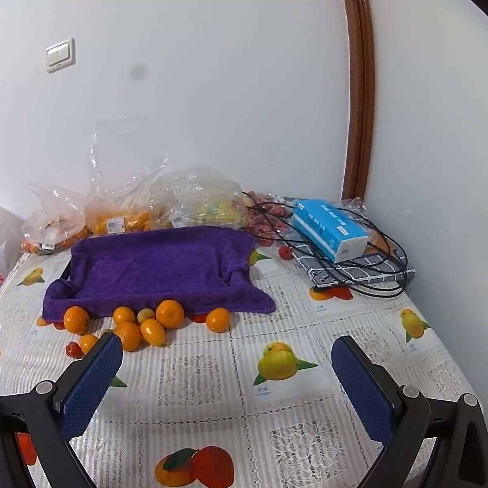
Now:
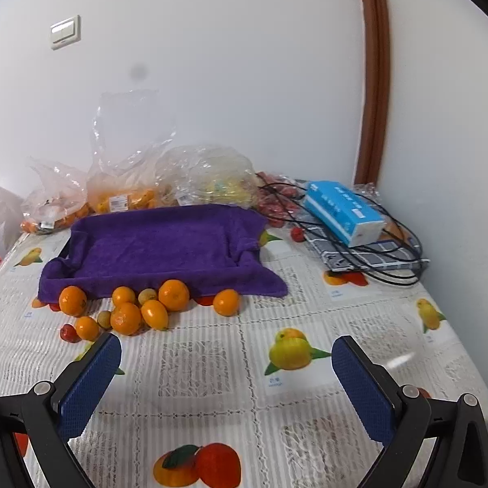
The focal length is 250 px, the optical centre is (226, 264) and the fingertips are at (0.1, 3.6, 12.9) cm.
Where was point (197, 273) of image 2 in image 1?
[190, 293]
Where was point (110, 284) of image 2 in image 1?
[111, 304]
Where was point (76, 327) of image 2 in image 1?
[81, 344]
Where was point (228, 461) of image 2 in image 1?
[222, 462]
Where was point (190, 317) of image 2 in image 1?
[185, 334]
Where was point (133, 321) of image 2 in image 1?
[133, 339]
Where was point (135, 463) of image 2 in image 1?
[138, 466]
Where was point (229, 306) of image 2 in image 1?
[220, 323]
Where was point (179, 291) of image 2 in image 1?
[175, 310]
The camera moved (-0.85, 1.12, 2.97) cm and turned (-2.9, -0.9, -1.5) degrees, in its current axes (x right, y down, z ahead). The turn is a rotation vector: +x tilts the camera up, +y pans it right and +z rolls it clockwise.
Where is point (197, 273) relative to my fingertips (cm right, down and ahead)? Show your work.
Same point in image 1: (190, 293)
Lens distortion: small
With the camera's turn undone = (190, 293) rotated by (2.9, 0.9, 1.5) degrees = (194, 279)
Disparity in y = 279 - 273 = 6 px, too small to triangulate
Depth ~ 33.7 cm
Right of the camera = (x - centre x) * depth / focal length = (197 - 226) * 33.7 / 250 = -3.9 cm
Down from the camera = (y - centre y) * depth / focal length = (273 - 264) * 33.7 / 250 = 1.2 cm
Offset = (right, down, depth) - fingertips = (-3.9, 1.2, 33.7) - (0.1, 3.6, 12.9) = (-4.0, -2.4, 20.8) cm
Between the fingers? no
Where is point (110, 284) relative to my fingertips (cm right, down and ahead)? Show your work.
Same point in image 1: (111, 304)
Lens distortion: too large to triangulate
Depth ~ 33.1 cm
Right of the camera ~ -16.6 cm
Down from the camera ~ 2.8 cm
Offset = (right, down, depth) - fingertips = (-16.6, 2.8, 33.1) - (0.1, 3.6, 12.9) = (-16.7, -0.8, 20.2) cm
Between the fingers? no
